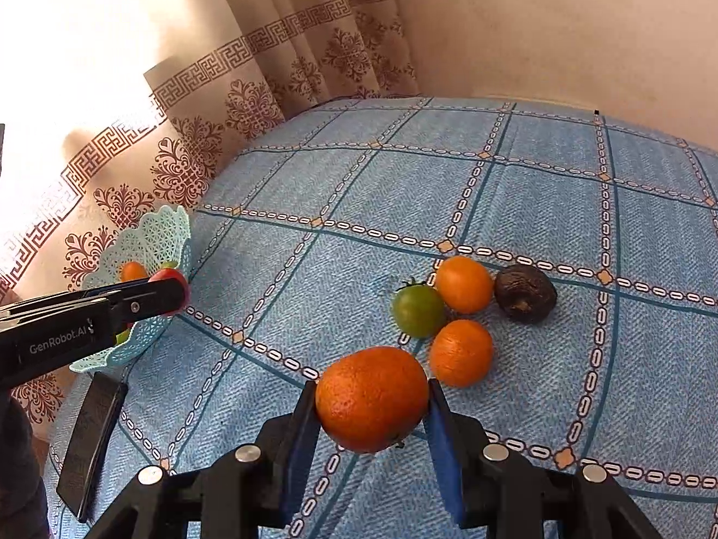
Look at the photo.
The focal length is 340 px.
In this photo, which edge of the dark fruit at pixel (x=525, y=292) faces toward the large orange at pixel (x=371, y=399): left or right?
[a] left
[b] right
[a] left
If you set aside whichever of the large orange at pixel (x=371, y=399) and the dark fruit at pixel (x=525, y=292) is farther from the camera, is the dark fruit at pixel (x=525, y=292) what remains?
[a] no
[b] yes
[a] no
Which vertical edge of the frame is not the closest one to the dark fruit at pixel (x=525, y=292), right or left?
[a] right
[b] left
[b] left
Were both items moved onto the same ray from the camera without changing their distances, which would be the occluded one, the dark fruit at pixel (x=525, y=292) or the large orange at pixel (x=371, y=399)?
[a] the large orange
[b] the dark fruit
[b] the dark fruit
